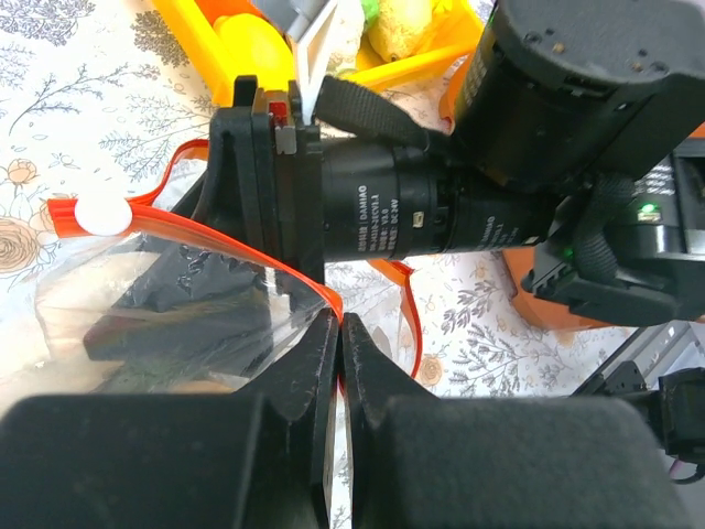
the spot at (637, 396) camera range ... 48.5 cm
the spot at (672, 112) depth (from camera) ... 13.1 cm
3D dist the spot at (672, 112) to the spot at (637, 396) ... 46.5 cm
camera depth of the spot at (430, 107) ... 53.7 cm
camera range to the spot at (668, 218) ... 17.5 cm
